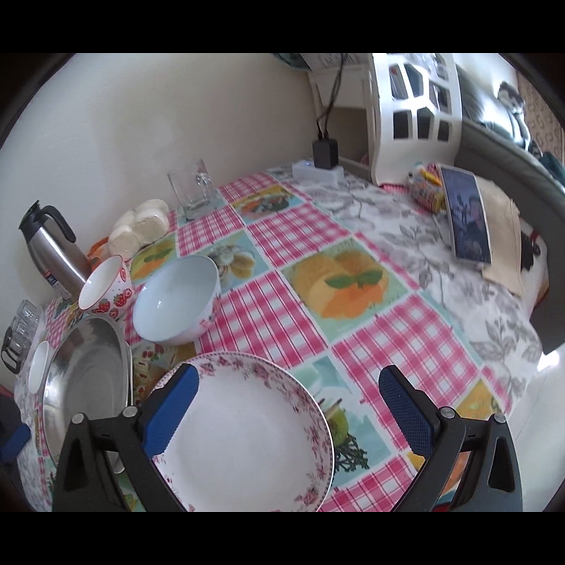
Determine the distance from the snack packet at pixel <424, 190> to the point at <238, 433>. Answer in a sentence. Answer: The direct distance between the snack packet at pixel <424, 190> and the point at <238, 433> works out to 468mm.
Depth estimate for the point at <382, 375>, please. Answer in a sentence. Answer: Judging by eye, the point at <382, 375> is 95mm from the camera.
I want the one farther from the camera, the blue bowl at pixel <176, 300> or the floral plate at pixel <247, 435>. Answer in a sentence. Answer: Between the blue bowl at pixel <176, 300> and the floral plate at pixel <247, 435>, the object deeper in the scene is the blue bowl.
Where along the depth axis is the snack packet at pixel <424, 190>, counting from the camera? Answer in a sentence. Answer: Relative to the camera, the snack packet at pixel <424, 190> sits at a depth of 322mm.
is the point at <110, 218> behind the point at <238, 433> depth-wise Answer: Yes
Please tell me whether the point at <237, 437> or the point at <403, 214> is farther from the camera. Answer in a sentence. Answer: Of the point at <237, 437> and the point at <403, 214>, the more remote from the camera is the point at <403, 214>.
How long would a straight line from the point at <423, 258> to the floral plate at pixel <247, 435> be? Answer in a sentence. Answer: Measured in 3D, the distance from the point at <423, 258> to the floral plate at pixel <247, 435> is 293mm.
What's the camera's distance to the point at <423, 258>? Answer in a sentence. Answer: The point at <423, 258> appears at a camera distance of 250mm.
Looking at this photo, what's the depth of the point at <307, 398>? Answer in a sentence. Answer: The point at <307, 398> is at a depth of 146mm.
